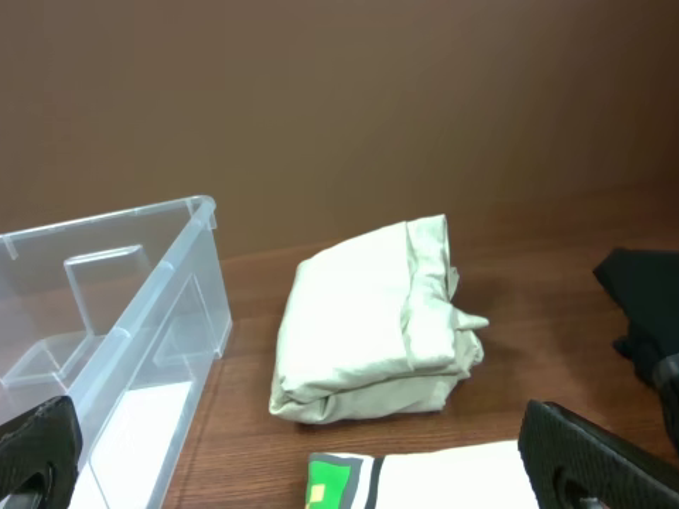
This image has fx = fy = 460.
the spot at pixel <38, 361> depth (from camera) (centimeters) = 47.5
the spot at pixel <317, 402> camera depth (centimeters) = 32.0
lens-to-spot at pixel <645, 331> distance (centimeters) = 29.7
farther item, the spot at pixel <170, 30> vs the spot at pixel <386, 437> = spot at pixel <170, 30>
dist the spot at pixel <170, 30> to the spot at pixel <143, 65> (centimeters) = 5.2
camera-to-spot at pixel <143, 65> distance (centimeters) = 51.8
